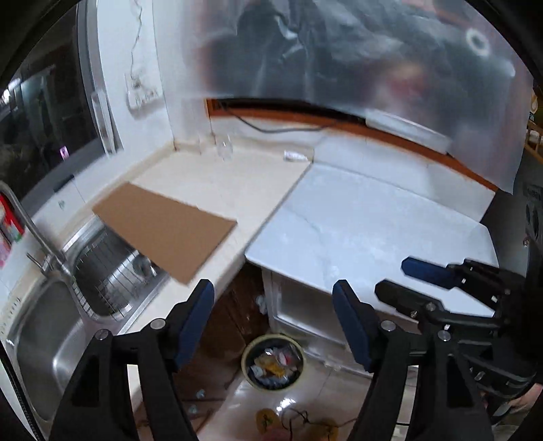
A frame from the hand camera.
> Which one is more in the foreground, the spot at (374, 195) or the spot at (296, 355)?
spot at (374, 195)
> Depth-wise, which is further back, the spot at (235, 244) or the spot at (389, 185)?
spot at (389, 185)
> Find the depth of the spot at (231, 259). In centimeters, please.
36.7
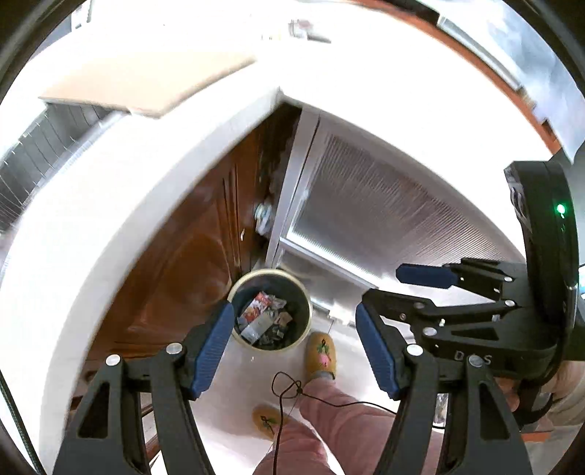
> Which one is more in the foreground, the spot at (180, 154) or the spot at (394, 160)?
spot at (180, 154)
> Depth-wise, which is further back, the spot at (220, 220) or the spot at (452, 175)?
spot at (220, 220)
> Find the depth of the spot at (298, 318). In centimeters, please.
68.0
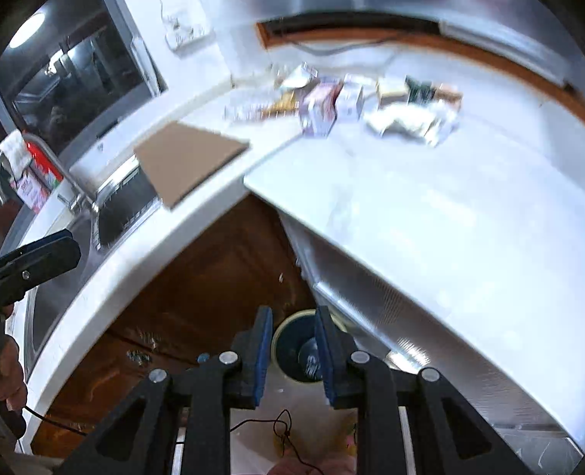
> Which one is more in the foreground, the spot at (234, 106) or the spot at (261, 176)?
spot at (261, 176)
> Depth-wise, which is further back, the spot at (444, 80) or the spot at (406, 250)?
spot at (444, 80)
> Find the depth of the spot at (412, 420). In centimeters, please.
5.4
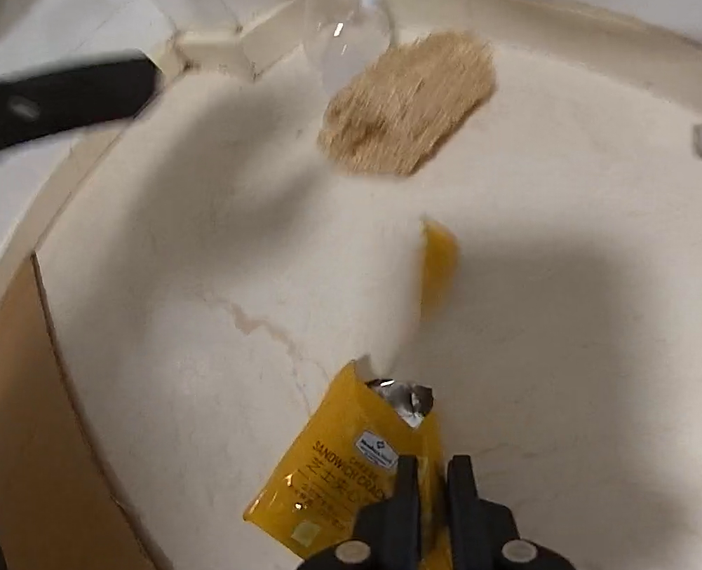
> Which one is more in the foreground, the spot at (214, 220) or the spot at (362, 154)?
spot at (362, 154)
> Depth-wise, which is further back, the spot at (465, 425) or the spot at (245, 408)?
spot at (245, 408)
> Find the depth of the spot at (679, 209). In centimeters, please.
14.0
